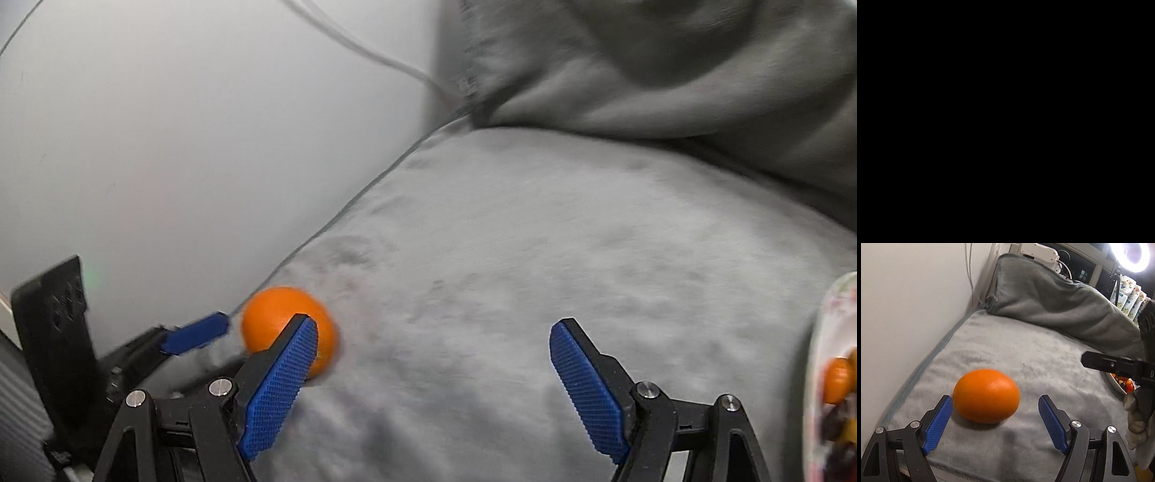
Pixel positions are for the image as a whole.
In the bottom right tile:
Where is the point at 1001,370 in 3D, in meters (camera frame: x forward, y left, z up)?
(0.224, 0.011, -0.014)

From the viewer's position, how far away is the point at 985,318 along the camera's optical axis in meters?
0.349

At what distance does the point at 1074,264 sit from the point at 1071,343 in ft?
3.231

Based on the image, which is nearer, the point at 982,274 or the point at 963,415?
the point at 963,415

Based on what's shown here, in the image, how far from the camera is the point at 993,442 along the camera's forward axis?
0.446ft

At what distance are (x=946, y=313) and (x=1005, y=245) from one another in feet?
1.274

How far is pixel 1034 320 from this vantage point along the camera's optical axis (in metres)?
0.400

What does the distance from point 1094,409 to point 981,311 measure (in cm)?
37.5

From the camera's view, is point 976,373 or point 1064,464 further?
point 976,373

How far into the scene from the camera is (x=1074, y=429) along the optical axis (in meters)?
0.070

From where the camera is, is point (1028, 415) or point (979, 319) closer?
point (1028, 415)

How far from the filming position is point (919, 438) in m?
0.058

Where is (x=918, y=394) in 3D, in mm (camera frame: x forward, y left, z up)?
(146, 116, -42)

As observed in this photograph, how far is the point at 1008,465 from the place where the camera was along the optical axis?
118 mm

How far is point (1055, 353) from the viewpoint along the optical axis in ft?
1.074

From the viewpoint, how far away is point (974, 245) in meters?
0.206

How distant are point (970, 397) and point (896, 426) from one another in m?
0.104
